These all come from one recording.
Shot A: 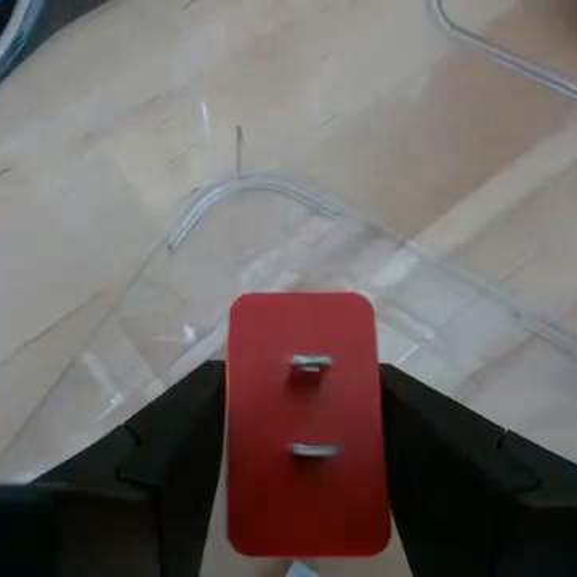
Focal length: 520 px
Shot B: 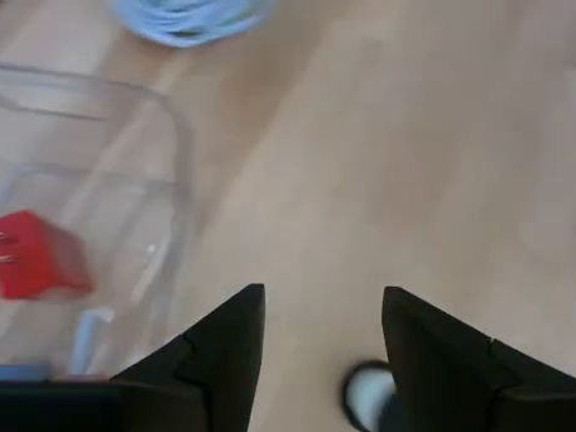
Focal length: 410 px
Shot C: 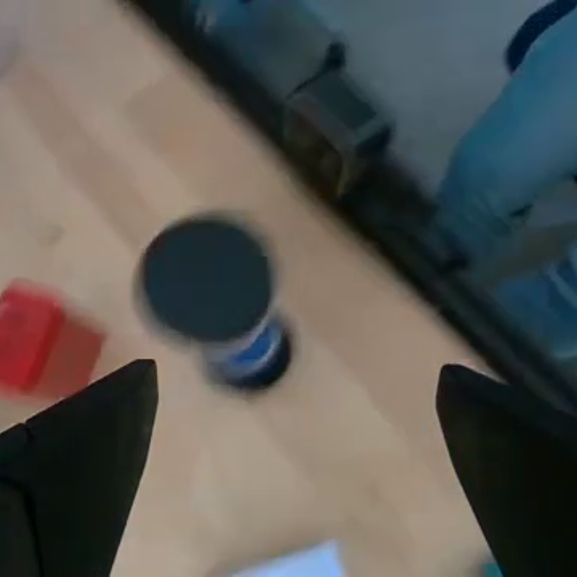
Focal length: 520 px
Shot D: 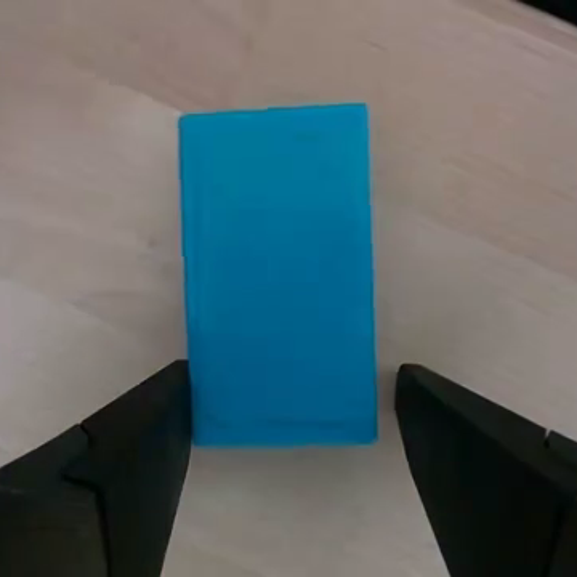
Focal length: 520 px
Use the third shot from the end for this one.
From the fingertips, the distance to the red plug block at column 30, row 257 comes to eighteen centimetres.
